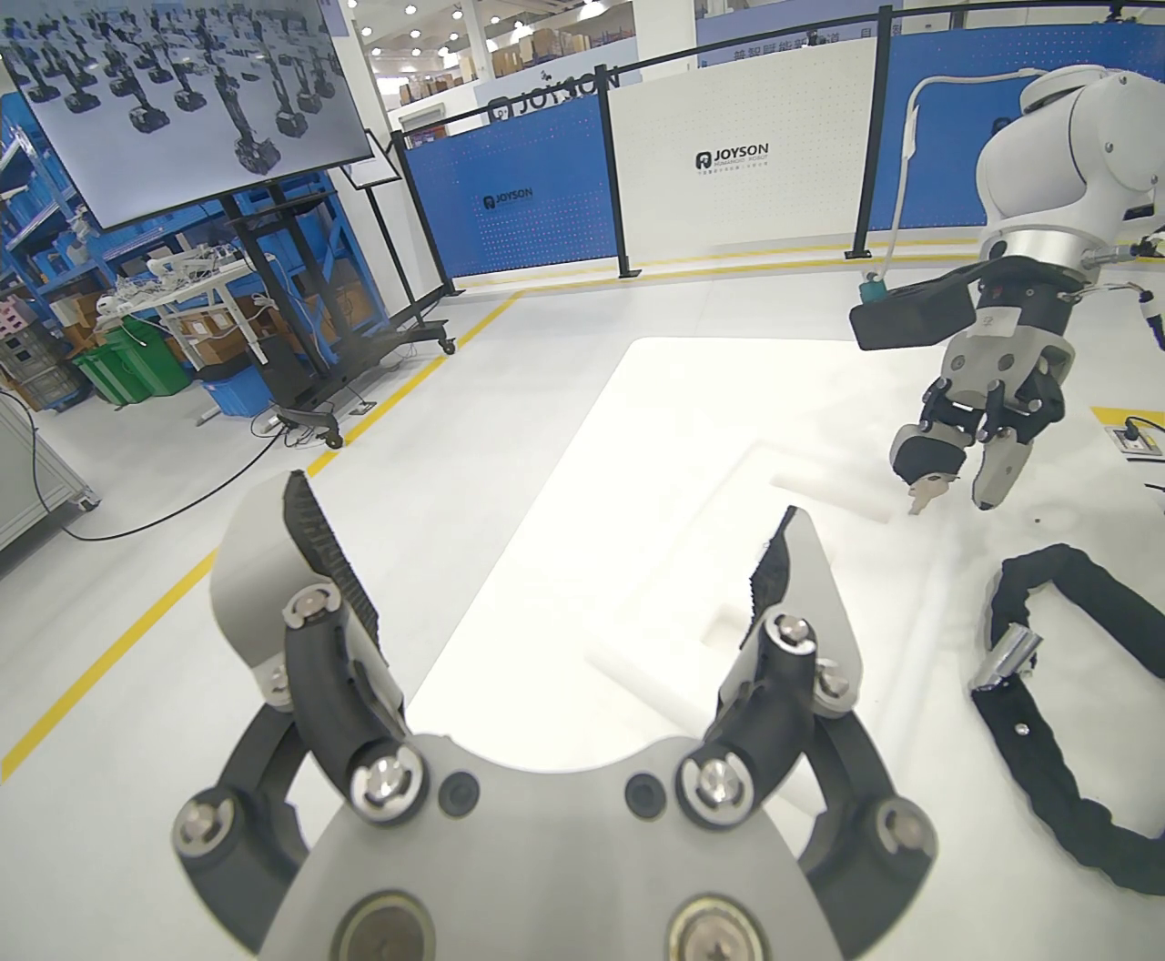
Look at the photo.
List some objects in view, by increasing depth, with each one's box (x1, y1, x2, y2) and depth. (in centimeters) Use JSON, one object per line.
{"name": "black monitor stand", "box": [218, 184, 455, 447], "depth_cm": 203.5}
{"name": "blue metal shelf", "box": [101, 208, 212, 263], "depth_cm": 219.1}
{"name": "white barrier panel", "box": [610, 38, 876, 261], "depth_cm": 229.2}
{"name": "cardboard box", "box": [195, 328, 247, 364], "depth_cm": 235.7}
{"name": "blue plastic bin", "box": [202, 366, 273, 417], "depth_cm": 241.8}
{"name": "cardboard box", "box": [306, 280, 374, 344], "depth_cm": 283.5}
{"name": "blue barrier panel", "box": [408, 96, 616, 277], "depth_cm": 286.7}
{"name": "green plastic bin", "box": [106, 319, 191, 396], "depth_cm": 292.3}
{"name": "cardboard box", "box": [530, 28, 562, 58], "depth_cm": 295.4}
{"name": "green plastic bin", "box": [73, 345, 151, 406], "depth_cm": 304.2}
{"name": "cardboard box", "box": [491, 42, 524, 76], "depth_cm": 311.4}

